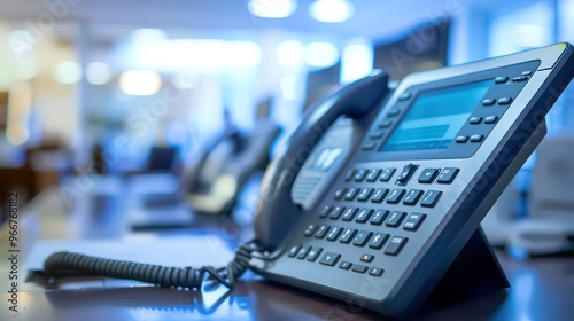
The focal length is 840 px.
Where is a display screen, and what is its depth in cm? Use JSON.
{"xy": [436, 117], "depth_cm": 72.2}
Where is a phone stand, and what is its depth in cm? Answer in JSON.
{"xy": [468, 275], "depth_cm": 68.9}
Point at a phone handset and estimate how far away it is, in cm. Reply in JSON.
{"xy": [300, 150], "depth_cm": 78.7}
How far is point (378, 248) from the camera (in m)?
0.64
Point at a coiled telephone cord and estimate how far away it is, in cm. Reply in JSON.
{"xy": [152, 271], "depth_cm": 74.0}
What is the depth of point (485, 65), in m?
0.71
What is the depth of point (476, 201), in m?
0.62
